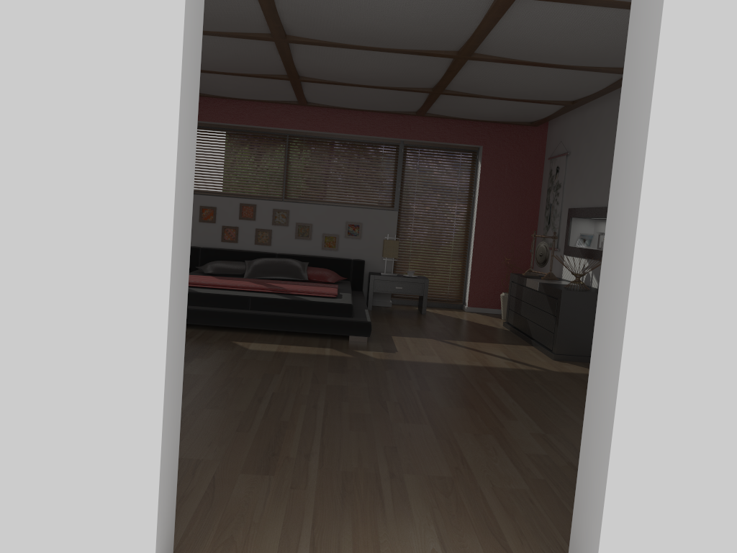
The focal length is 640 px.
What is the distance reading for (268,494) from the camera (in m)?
2.44

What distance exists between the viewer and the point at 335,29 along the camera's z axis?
171 inches

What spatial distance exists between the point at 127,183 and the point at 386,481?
1647mm

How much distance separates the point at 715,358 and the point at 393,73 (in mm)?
4285

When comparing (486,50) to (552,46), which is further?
(486,50)

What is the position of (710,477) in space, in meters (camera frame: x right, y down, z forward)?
(0.94, 0.55, 1.75)

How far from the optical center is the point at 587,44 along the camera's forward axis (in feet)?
13.6

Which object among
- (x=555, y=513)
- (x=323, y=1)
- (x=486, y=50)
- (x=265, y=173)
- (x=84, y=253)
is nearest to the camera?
(x=84, y=253)

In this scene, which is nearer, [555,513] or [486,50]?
[555,513]

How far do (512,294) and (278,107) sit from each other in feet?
11.9

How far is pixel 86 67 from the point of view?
1.58 m

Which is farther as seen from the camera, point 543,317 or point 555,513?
point 543,317

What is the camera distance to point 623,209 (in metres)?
1.76

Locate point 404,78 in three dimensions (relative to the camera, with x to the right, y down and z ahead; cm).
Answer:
(32, -175, 565)

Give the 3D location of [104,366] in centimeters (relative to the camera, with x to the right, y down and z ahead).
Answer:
(-68, 23, 165)

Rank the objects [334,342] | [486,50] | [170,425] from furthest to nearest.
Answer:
[334,342], [486,50], [170,425]

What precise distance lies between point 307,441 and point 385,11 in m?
2.56

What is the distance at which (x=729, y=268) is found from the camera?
1.69 meters

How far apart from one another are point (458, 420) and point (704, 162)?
222 centimetres

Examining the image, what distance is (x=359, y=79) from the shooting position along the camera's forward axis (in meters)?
5.80

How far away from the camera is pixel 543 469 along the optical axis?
9.61 ft

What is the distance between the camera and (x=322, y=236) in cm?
791

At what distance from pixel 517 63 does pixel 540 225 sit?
341cm
